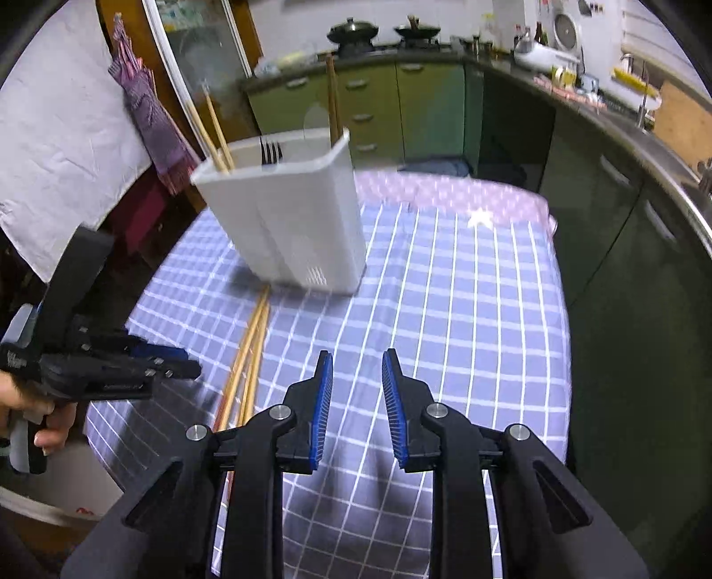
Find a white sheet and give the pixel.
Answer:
[57,147]

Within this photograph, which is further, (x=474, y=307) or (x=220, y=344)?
(x=220, y=344)

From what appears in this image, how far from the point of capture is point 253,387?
25.1cm

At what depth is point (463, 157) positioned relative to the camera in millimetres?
1587

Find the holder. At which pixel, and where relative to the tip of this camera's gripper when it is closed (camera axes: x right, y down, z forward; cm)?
(289, 223), offset (-5.5, -9.6, 9.3)

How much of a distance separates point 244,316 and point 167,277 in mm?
208

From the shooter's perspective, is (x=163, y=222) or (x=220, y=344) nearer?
(x=220, y=344)

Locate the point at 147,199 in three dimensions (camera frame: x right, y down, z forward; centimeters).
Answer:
(-106.1, -48.8, 105.8)

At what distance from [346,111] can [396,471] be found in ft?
5.61

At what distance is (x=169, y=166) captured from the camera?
37.50 inches

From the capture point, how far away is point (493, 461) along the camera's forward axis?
0.06m

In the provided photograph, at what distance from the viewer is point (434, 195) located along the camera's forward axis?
1.235ft

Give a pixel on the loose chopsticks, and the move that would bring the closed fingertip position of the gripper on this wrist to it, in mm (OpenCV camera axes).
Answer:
[249,355], offset (-112, 29, 145)

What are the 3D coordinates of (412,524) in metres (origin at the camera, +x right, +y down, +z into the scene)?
(0.048, 0.186, 0.159)

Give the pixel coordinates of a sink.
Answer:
[645, 111]

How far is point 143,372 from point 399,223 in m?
0.33

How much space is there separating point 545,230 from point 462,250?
0.14 meters

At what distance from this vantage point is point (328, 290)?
306 mm

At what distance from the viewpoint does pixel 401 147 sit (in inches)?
62.56

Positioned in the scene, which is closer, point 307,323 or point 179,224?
point 307,323

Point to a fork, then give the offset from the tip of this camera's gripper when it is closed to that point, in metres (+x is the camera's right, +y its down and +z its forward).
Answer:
(270, 148), offset (-0.080, -0.174, 0.097)

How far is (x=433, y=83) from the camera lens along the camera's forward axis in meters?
1.18
